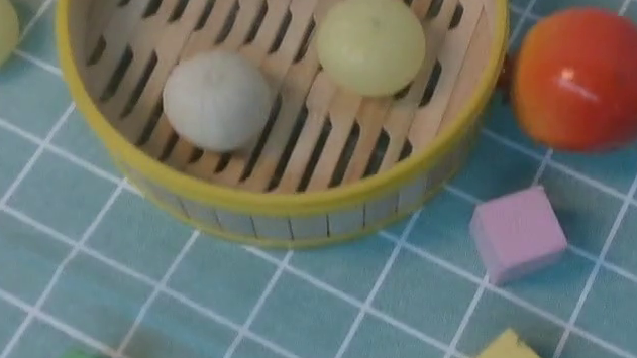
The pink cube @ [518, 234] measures 42 millimeters across.
